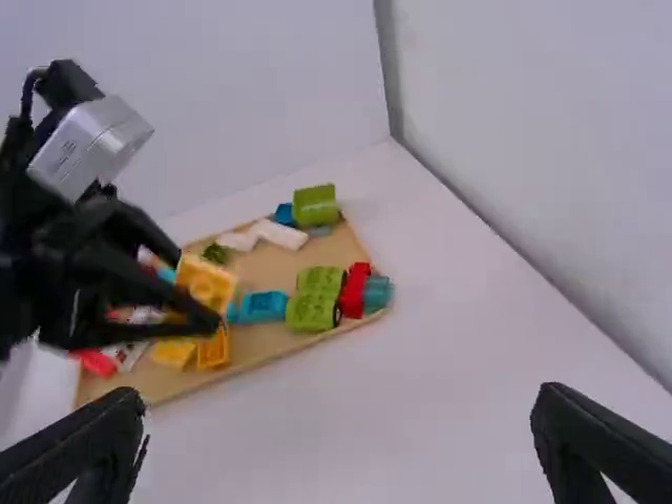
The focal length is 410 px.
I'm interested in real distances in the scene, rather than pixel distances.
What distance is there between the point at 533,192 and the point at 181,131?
1.773 feet

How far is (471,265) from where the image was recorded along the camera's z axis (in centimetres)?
51.6

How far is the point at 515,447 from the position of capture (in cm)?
34.8

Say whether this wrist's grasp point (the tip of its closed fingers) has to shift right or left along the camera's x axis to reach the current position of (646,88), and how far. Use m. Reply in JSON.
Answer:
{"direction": "right", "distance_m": 0.235}

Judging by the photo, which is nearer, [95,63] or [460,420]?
[460,420]

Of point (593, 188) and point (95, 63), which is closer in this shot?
point (593, 188)

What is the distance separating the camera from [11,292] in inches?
7.18

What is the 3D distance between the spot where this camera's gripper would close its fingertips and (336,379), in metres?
0.349

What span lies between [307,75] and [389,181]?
22.4 centimetres

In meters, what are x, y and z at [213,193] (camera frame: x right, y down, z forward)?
(-0.227, -0.116, 0.755)

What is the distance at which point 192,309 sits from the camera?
0.739 feet

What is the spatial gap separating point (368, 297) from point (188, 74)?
449 millimetres

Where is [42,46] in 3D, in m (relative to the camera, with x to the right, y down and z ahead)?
(-0.400, -0.285, 0.553)

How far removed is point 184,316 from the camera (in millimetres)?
229

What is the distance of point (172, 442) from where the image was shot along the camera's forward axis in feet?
1.353

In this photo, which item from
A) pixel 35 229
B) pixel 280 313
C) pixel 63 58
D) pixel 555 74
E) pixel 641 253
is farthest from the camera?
pixel 63 58

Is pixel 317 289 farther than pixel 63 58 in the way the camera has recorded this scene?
No

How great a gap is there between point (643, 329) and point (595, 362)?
5.6 cm

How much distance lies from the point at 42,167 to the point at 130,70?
1.671 feet

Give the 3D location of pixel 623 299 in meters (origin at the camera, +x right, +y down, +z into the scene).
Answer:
(0.283, 0.042, 0.404)

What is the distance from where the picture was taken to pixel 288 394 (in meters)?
0.428

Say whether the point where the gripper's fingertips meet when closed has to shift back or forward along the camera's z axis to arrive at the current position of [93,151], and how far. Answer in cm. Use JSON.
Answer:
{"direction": "forward", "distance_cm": 8.5}

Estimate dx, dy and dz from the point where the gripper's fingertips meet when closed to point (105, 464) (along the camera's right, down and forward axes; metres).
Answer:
(-0.048, 0.007, -0.012)

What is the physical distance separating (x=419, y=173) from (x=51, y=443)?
2.213ft

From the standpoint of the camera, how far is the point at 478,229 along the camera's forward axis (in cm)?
56.2

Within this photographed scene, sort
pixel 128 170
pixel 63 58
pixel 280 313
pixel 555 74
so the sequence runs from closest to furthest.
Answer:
1. pixel 555 74
2. pixel 280 313
3. pixel 63 58
4. pixel 128 170

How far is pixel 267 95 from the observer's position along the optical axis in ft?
2.244
